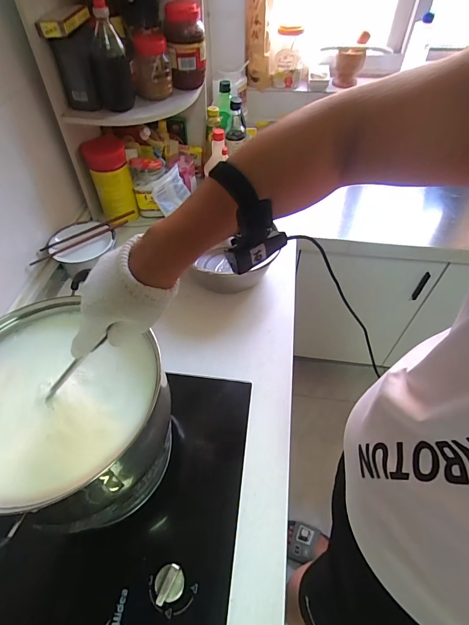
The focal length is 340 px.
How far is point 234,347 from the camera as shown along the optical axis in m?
0.758

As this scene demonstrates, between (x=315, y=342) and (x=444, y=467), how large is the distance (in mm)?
1152

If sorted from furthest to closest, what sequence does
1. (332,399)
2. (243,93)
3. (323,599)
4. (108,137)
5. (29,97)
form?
1. (332,399)
2. (243,93)
3. (108,137)
4. (29,97)
5. (323,599)

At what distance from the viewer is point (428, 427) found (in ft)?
0.886

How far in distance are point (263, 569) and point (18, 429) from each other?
1.293 feet

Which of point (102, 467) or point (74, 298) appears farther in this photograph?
point (74, 298)

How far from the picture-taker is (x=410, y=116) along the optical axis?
0.919 ft

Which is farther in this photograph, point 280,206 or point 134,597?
point 134,597

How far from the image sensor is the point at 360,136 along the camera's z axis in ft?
1.008

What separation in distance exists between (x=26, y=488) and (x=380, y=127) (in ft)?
1.637

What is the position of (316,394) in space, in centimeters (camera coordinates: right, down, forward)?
(34.9, 35.0, 148.3)

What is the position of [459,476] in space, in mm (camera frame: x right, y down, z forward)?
(162, 119, 254)

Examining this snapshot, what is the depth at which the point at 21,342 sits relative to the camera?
0.485m

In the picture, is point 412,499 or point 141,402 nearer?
point 412,499

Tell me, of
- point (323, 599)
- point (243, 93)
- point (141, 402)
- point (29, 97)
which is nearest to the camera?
point (141, 402)

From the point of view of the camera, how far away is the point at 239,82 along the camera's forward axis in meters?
1.165

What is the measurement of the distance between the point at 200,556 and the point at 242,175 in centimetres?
72.6

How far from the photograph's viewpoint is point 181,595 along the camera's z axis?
0.465m

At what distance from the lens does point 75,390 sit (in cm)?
44.7

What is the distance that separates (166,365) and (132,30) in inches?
29.09

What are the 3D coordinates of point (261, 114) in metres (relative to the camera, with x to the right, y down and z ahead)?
(0.099, -0.738, 1.284)

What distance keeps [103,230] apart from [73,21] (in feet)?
1.321

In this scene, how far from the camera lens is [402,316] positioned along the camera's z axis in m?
1.201
